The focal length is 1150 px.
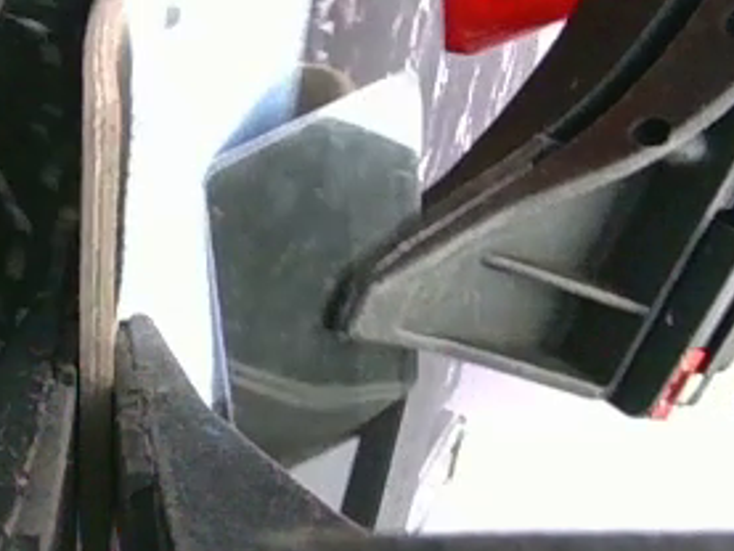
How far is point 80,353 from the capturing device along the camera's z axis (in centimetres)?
11.9

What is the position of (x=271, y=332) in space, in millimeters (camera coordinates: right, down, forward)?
(-20, 11, 232)

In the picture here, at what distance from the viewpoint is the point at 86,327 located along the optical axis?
12.2 cm

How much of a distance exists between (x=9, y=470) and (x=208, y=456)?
0.053ft

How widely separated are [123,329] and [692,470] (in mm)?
786

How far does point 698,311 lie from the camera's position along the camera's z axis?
28.7cm

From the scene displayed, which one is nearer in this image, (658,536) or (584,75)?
(658,536)

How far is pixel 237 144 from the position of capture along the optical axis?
7.91 inches

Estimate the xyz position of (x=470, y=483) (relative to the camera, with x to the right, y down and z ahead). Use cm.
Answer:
(7.3, 15.7, 91.9)

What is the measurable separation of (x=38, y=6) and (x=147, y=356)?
0.063 m

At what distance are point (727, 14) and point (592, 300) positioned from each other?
7.2 cm

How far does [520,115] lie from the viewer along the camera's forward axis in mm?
283

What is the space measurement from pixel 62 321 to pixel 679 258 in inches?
7.33

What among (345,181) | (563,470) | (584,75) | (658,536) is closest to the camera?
(658,536)

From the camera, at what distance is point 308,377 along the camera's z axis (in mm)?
250

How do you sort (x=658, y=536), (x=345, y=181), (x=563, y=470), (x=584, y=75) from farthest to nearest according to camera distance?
(x=563, y=470) → (x=584, y=75) → (x=345, y=181) → (x=658, y=536)

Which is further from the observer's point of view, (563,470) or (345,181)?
(563,470)

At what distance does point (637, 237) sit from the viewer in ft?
0.944

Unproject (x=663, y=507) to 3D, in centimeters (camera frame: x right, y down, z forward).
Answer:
(20.0, 16.1, 87.7)

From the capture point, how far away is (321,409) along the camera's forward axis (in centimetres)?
25.9

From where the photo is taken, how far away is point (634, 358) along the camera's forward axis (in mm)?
292
